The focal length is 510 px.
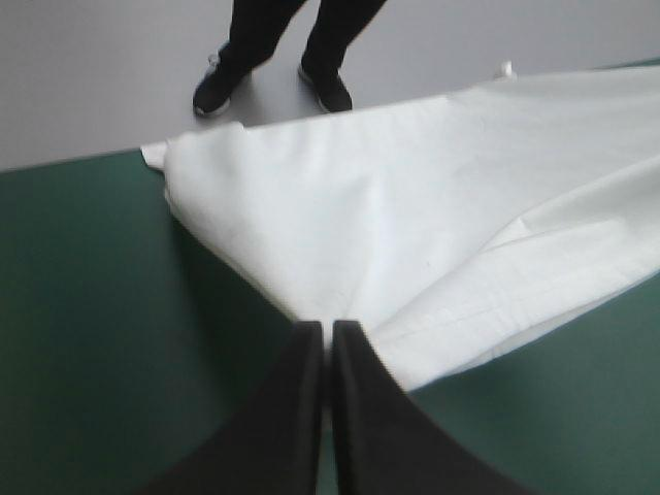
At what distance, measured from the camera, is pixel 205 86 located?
1494mm

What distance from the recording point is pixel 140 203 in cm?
51.9

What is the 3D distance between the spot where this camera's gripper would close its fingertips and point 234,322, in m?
0.37

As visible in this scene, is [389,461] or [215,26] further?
[215,26]

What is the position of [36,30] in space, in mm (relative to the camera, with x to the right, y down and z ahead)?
(-900, -598, 1605)

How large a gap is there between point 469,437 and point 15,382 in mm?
384

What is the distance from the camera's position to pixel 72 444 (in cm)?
40.2

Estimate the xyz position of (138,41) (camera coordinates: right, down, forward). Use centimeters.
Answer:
(-59.9, -57.8, 164.7)

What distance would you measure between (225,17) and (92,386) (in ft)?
5.23

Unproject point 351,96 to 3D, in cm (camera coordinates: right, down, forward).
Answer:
(8.1, -40.3, 163.3)

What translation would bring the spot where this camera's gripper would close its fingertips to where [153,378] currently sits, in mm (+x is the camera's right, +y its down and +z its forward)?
(-148, 102, 315)

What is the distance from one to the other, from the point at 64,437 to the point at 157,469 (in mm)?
77

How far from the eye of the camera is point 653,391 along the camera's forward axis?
50.1 centimetres

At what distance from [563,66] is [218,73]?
4.064ft

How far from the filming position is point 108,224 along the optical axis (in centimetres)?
50.3

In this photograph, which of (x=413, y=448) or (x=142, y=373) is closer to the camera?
(x=413, y=448)

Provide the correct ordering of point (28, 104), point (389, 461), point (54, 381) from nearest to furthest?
1. point (389, 461)
2. point (54, 381)
3. point (28, 104)

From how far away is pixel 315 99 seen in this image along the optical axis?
1.62 meters

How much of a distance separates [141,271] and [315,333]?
41.3cm

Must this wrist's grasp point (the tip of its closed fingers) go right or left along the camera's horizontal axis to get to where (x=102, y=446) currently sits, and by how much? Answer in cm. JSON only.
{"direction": "left", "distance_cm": 17.7}

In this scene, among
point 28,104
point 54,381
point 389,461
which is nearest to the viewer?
point 389,461

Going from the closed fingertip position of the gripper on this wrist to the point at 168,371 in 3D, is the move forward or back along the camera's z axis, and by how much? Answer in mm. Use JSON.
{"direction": "forward", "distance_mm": 320}

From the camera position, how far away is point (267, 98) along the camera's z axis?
1.60 metres

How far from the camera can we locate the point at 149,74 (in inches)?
62.21

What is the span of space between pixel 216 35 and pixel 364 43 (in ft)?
1.65

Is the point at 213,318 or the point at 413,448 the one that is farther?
the point at 213,318

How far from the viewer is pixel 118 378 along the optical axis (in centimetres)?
43.1
